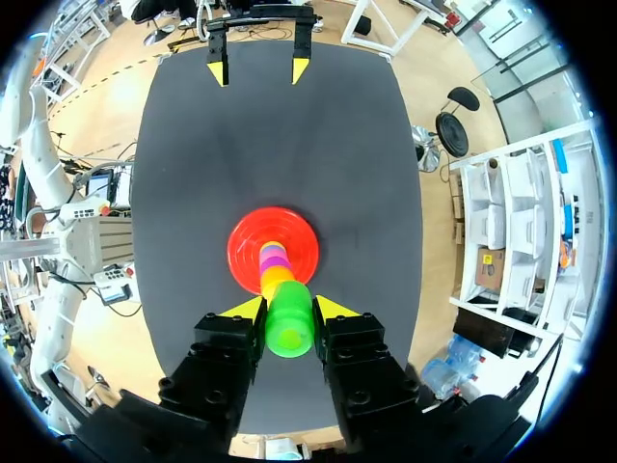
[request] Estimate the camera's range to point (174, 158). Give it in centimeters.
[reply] Around 36.0 centimeters.
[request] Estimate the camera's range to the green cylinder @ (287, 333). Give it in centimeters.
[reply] Around 9.2 centimeters.
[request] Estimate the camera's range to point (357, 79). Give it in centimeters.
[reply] Around 40.7 centimeters.
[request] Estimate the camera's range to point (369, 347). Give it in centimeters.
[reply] Around 7.2 centimeters.
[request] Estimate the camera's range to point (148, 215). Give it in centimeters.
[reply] Around 35.3 centimeters.
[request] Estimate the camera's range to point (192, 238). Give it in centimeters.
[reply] Around 36.6 centimeters.
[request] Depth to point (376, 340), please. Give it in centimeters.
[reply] It's 7.6 centimeters away.
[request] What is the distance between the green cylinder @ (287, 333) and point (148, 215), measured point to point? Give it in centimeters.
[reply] 41.4 centimeters
